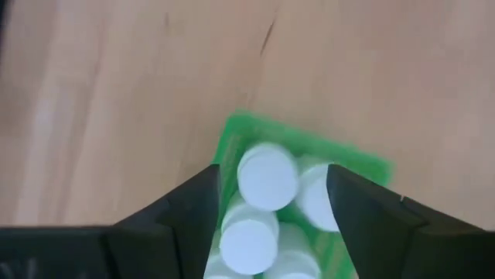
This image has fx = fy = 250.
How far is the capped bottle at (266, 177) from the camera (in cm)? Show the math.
Actual span ≈ 3.8 cm
Endpoints: (237, 177), (298, 177)
Apparent span = 298 − 237 = 61 px
Distance from the camera = focal length × actual span / apparent span = 250 × 3.8 / 61 = 15.6 cm
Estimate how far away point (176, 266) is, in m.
0.065
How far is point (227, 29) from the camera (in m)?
0.217
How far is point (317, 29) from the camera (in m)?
0.214
